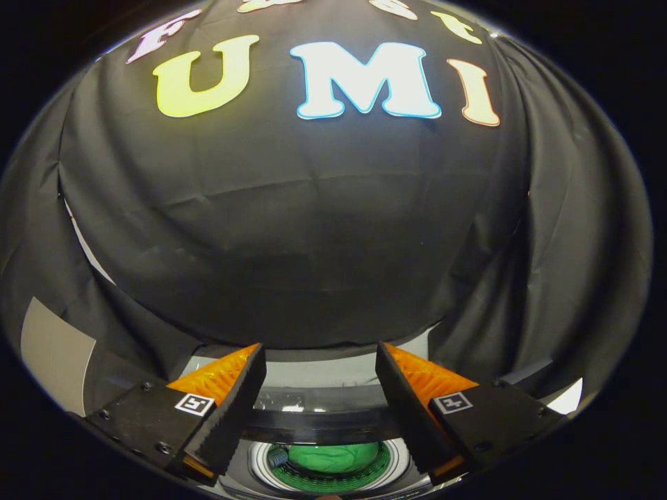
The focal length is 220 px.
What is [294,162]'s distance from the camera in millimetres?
516

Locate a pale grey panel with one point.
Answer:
[56, 353]

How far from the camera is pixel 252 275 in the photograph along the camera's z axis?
0.687 meters

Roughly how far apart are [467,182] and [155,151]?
3.077 ft

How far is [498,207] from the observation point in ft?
2.108

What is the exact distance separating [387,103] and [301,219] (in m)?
0.429

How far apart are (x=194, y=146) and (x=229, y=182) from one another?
0.167 m

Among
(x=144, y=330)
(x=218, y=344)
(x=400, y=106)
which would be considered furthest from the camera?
(x=218, y=344)

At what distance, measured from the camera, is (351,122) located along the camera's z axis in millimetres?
459

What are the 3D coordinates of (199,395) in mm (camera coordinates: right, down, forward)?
(-60, 75, 64)

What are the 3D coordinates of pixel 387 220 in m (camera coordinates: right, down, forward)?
(0.154, -0.097, 0.621)

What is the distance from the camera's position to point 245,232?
60.7 cm

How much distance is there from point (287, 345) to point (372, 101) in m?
1.052

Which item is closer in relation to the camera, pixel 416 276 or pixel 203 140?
pixel 203 140

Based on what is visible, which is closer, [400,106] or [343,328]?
[400,106]

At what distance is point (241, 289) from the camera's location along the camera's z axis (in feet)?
2.349

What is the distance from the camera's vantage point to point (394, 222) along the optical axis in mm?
627

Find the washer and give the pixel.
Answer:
(319, 421)

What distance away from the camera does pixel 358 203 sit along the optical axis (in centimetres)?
58.4
